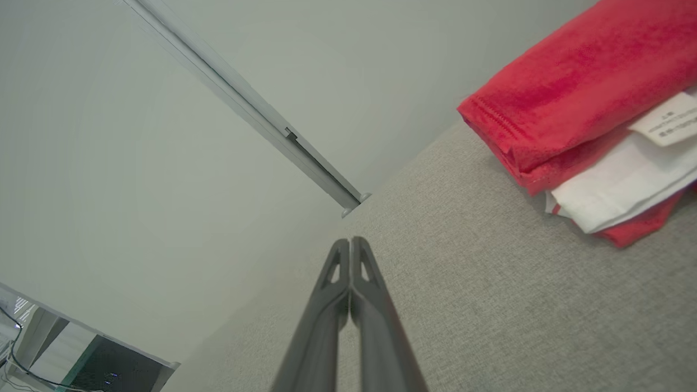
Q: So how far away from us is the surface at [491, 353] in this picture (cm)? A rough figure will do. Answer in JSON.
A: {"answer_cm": 14}
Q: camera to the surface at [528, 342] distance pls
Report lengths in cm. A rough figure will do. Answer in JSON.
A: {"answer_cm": 14}
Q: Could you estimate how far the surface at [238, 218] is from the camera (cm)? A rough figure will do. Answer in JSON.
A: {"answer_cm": 76}
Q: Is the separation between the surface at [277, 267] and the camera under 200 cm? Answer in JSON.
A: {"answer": true}
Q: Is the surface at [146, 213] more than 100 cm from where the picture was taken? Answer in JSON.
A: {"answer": false}
